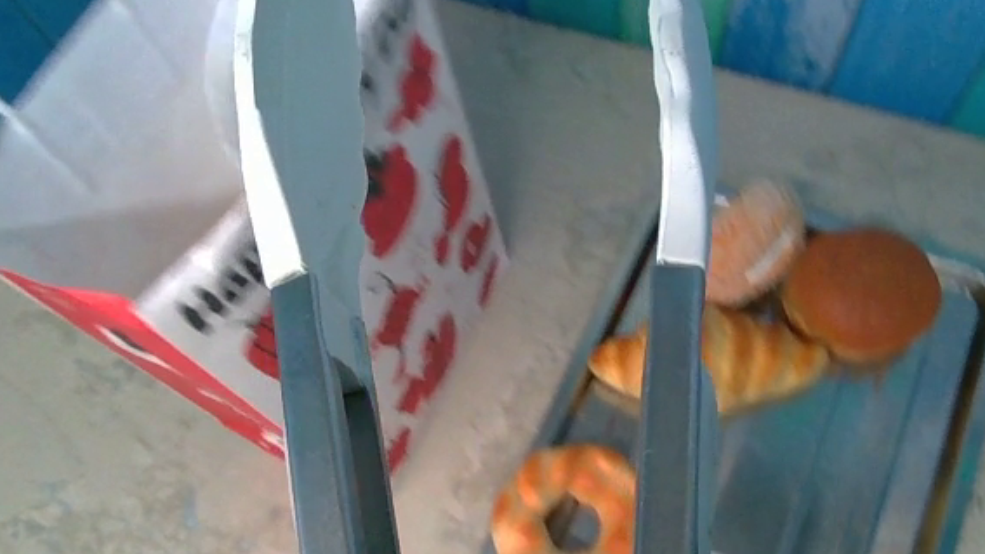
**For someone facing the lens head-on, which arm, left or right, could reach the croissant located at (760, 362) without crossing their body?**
left

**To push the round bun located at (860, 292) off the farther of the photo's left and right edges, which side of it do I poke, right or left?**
right

